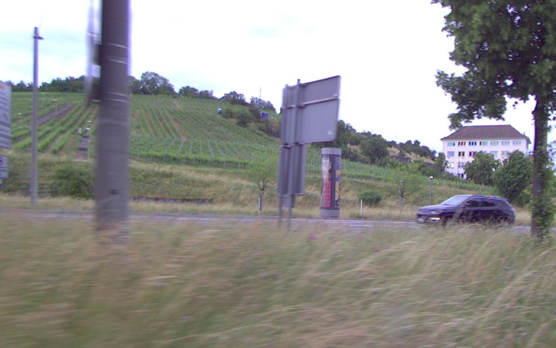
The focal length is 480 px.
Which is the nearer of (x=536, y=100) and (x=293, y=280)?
(x=293, y=280)

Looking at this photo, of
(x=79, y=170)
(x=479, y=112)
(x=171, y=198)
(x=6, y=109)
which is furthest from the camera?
(x=79, y=170)

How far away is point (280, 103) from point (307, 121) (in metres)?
1.10

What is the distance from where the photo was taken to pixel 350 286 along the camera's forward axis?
14.4 feet

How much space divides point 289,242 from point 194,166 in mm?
60152

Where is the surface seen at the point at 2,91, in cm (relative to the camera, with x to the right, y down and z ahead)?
(-1228, -348, 2447)

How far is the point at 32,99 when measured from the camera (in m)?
35.3

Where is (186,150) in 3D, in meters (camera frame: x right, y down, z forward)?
(-14.32, -3.49, 81.03)

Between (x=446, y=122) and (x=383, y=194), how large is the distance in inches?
2237

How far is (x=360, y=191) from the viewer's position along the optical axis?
5904 cm

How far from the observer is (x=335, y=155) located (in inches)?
1367

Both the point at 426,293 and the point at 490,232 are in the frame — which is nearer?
the point at 426,293

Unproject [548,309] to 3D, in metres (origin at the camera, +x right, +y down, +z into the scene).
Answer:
(3.12, 1.49, 5.06)

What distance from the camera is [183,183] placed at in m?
53.3

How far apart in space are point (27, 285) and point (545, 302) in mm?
5252

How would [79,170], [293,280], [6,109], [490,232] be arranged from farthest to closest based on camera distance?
[79,170] > [6,109] > [490,232] > [293,280]

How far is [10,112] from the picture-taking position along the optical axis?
25.3 meters

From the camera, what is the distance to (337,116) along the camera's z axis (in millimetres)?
8874

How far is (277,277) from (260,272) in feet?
0.68

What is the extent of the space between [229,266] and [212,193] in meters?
47.2

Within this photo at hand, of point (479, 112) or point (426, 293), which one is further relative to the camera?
point (479, 112)

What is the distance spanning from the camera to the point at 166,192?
167 feet

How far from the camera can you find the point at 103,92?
20.2 feet
